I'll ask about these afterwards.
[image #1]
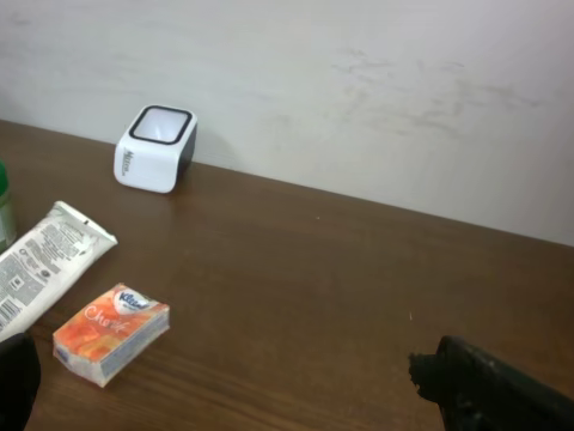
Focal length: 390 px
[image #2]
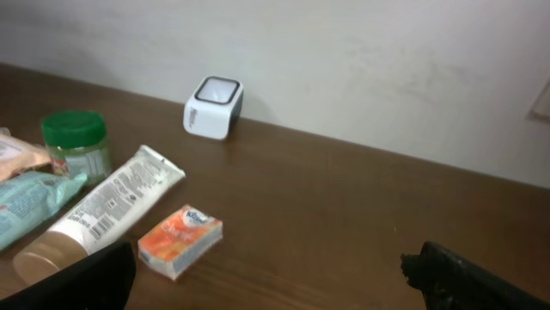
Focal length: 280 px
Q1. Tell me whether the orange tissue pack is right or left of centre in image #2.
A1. left

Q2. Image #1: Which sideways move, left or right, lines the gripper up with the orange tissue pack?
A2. left

